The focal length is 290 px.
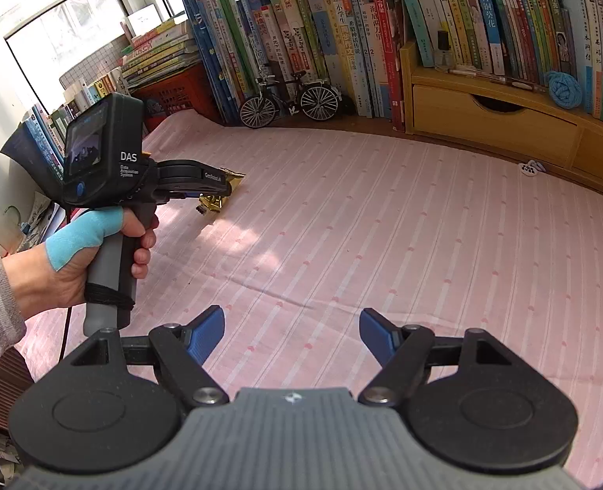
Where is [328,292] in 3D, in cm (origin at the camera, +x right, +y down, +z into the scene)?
(2.5, 4.3, 26.4)

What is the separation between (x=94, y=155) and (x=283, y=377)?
0.732ft

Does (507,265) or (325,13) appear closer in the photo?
(507,265)

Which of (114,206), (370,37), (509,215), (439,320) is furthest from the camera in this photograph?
(370,37)

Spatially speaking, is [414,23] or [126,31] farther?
[126,31]

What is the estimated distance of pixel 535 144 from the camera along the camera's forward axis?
0.901 feet

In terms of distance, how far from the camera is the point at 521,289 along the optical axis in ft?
0.692

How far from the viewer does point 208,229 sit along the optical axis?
1.164 feet

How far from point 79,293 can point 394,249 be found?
27.9cm

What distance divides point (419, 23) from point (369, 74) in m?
0.119

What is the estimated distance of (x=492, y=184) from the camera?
0.291m

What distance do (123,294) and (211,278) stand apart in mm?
120

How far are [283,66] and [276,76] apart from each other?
27 mm

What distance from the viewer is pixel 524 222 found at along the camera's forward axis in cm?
24.9

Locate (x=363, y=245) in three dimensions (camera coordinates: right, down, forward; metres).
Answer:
(0.062, 0.000, 0.286)

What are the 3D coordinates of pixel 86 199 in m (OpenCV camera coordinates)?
(-0.148, -0.031, 0.161)

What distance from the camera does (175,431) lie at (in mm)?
44

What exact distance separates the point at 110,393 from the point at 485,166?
1.321ft

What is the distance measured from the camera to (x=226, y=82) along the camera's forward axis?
1.520 ft

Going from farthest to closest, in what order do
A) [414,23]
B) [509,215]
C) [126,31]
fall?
[126,31] > [414,23] > [509,215]

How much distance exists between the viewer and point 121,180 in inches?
6.57

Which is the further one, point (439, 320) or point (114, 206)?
point (439, 320)

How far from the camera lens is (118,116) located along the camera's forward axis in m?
0.157
